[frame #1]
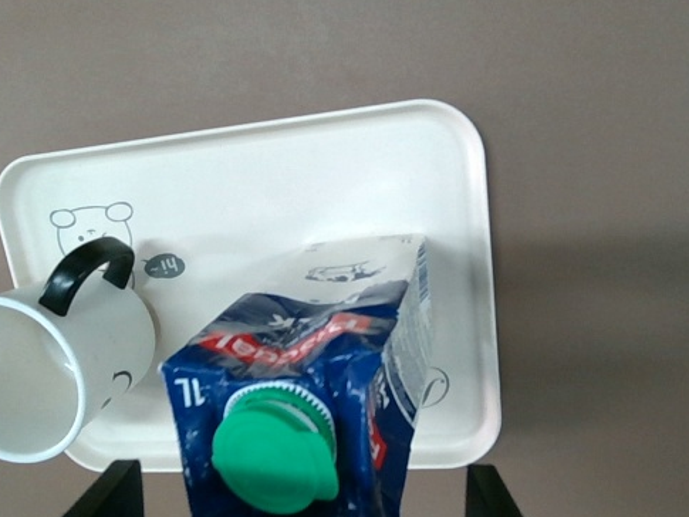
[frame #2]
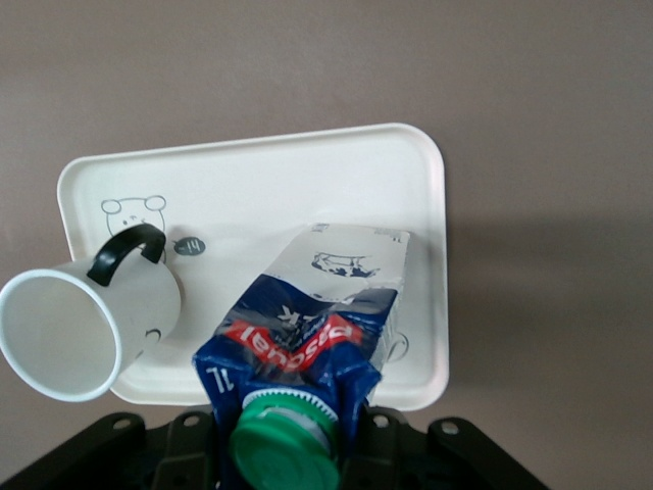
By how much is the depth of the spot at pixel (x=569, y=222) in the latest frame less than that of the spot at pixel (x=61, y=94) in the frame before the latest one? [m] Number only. 0.067
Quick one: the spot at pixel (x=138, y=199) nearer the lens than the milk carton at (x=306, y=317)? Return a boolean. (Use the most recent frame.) False
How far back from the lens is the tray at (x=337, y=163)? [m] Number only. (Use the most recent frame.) 0.285
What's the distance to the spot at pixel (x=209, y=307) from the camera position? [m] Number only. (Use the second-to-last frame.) 0.348
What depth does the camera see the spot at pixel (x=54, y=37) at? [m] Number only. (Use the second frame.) 0.301
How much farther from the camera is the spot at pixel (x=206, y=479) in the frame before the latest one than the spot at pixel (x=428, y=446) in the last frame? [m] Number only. 0.046
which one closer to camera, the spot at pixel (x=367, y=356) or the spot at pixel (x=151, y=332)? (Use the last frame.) spot at pixel (x=367, y=356)
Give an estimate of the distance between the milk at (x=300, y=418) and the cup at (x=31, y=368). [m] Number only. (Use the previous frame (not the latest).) 0.280
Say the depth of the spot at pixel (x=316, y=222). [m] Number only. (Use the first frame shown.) 0.325
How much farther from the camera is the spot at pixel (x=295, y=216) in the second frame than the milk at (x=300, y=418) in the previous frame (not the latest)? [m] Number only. 0.164
